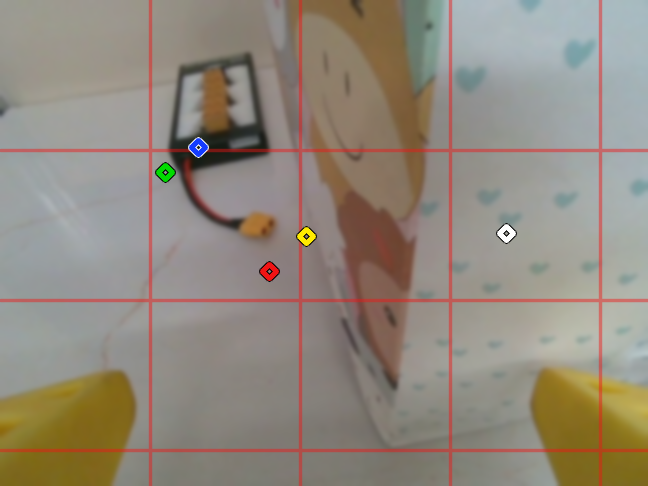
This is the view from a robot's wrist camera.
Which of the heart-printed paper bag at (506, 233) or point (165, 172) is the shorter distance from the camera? The heart-printed paper bag at (506, 233)
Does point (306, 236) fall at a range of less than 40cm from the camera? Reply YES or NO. YES
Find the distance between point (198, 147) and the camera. 27.1cm
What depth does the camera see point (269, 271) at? 21.1cm
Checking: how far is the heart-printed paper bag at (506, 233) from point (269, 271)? 15.7cm
